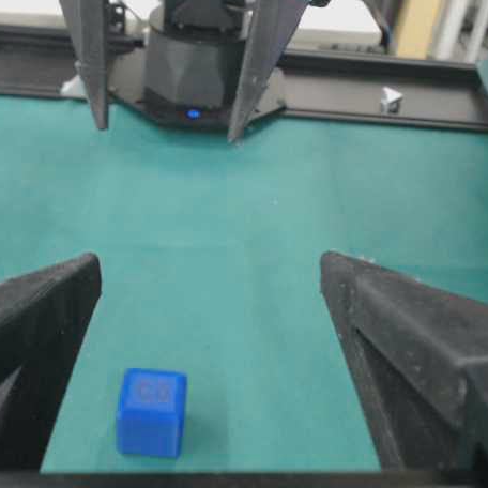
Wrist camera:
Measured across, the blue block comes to 38 millimetres.
